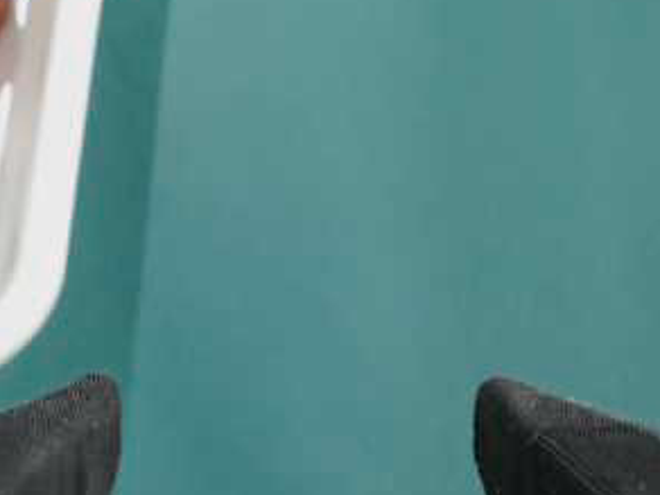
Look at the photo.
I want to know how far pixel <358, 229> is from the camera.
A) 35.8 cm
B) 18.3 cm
A
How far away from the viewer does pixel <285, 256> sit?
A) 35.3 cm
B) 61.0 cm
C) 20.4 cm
A
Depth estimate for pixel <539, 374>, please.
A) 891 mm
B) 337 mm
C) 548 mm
B
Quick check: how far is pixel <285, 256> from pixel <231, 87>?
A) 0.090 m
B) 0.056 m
B
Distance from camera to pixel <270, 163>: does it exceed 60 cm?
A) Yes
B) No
B
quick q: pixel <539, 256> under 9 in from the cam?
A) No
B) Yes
A
